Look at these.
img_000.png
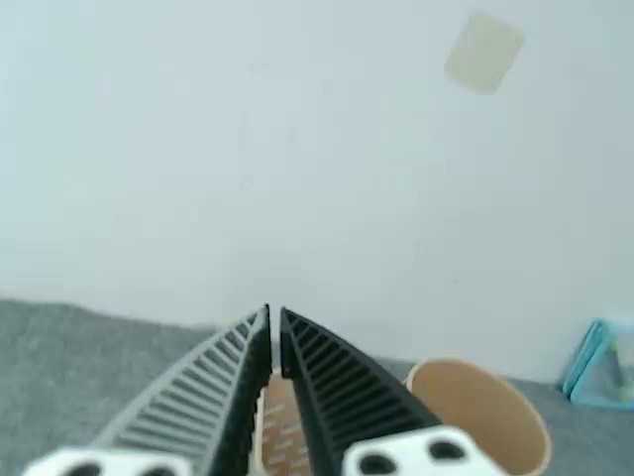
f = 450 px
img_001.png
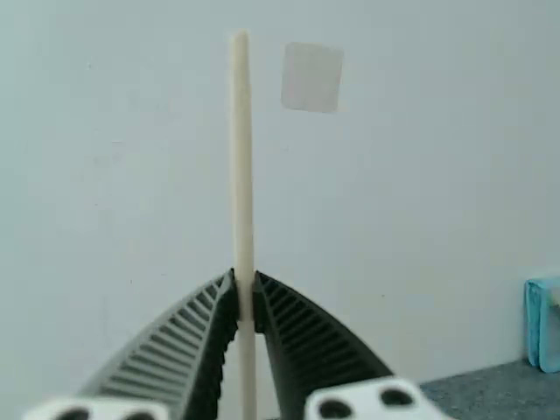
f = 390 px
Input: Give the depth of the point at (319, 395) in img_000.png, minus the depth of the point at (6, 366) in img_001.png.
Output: -28.0 cm.
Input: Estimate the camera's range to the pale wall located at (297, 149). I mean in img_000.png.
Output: 42.5 cm.
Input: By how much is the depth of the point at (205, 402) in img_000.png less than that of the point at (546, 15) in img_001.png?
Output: 28.9 cm.
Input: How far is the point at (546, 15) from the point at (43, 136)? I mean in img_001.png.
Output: 47.2 cm.
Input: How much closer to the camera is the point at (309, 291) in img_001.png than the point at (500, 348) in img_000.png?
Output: 15.0 cm.
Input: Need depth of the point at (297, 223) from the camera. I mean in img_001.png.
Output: 40.3 cm.
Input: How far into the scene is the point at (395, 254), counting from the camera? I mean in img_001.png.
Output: 43.7 cm.
